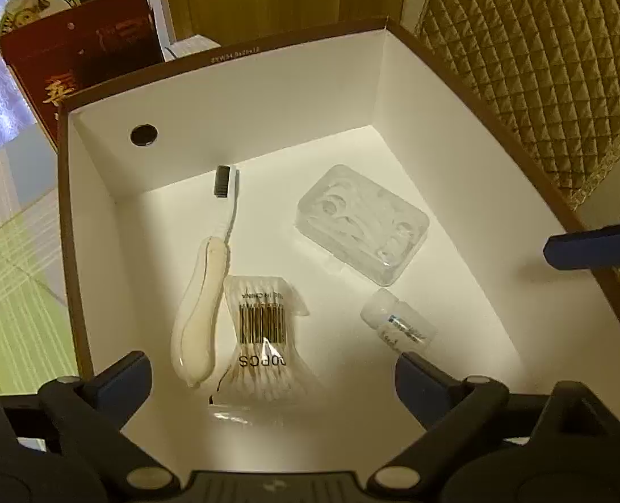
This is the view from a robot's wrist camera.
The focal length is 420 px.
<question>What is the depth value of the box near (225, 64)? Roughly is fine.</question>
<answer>It's about 261 mm away.</answer>
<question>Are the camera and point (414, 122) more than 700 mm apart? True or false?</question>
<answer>False</answer>
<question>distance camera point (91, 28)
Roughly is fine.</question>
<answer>That's 216 mm.</answer>
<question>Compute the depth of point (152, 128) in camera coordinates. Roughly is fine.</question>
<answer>That's 280 mm.</answer>
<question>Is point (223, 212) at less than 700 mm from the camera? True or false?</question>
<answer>True</answer>
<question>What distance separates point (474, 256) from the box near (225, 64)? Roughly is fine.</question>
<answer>Approximately 221 mm.</answer>
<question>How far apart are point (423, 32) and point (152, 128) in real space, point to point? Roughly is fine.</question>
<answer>Around 573 mm, point to point.</answer>
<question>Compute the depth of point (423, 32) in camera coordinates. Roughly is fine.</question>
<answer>Close to 657 mm.</answer>
